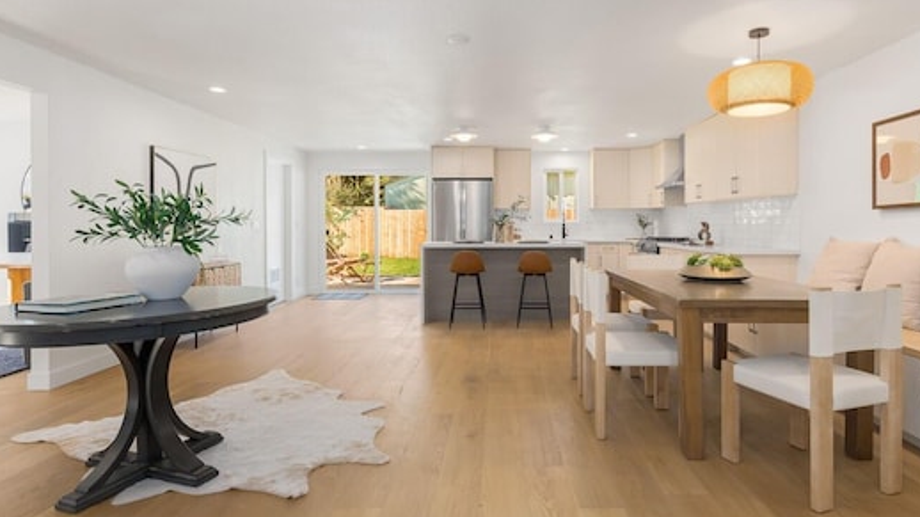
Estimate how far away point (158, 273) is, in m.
2.58
